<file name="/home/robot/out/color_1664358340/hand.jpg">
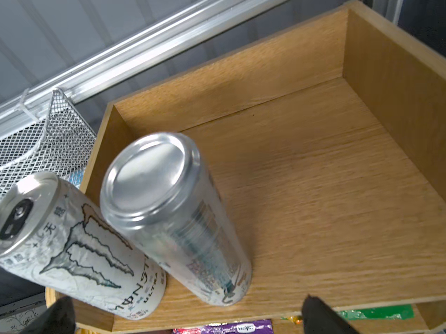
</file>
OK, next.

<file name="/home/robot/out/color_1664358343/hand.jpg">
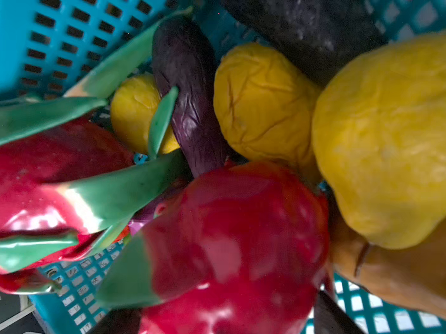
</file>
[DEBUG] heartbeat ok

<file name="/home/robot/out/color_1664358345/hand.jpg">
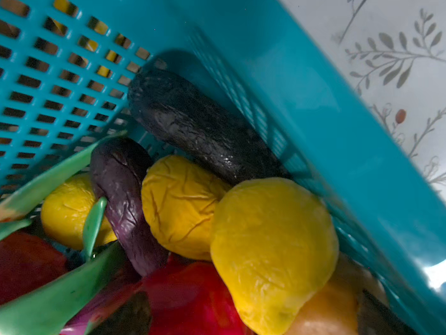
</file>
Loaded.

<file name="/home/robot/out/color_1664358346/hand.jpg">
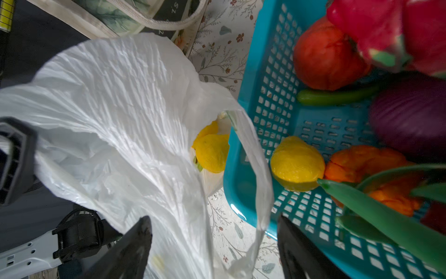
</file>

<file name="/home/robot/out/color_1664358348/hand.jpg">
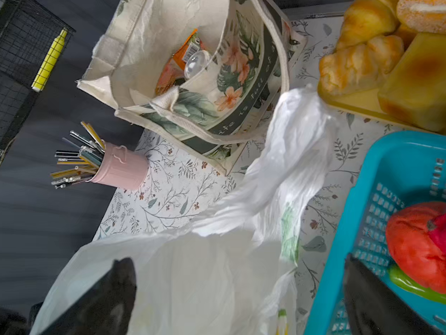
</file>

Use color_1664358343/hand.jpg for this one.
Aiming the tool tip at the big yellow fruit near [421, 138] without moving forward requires 2 inches right and 3 inches up.
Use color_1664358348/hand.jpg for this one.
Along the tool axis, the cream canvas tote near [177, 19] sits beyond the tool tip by 16 inches.
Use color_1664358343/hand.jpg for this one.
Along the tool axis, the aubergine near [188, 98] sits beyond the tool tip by 2 inches.
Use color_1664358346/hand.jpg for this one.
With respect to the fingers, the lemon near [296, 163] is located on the right.
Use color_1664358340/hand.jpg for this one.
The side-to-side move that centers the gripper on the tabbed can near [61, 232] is 3 inches left.
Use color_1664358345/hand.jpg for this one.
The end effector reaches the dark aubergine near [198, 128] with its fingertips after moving 1 inch left, 2 inches up and 2 inches forward.
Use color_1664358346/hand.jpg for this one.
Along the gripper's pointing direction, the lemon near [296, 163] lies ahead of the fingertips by 3 inches.
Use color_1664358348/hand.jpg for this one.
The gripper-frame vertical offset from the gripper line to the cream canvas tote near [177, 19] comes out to 3 inches up.
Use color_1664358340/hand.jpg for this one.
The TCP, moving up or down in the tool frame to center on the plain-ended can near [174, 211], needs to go 1 inch up.
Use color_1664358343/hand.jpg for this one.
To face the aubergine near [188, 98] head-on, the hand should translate 1 inch left and 3 inches up.
